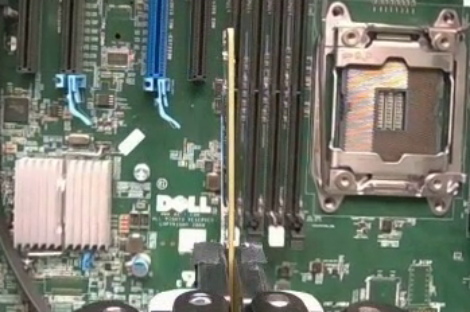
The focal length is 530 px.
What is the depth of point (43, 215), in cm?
25.0
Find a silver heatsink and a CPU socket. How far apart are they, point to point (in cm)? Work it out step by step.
Silver heatsink: at (59, 202), depth ≈ 25.1 cm
CPU socket: at (387, 102), depth ≈ 26.4 cm
Offset across the image ≈ 16.6 cm
Depth offset = 26.4 - 25.1 = 1.3 cm
Total distance = sqrt(offset across the image^2 + depth offset^2) = sqrt(16.6^2 + 1.3^2) = 16.7 cm
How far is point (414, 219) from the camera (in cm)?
26.7
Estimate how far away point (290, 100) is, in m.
0.261
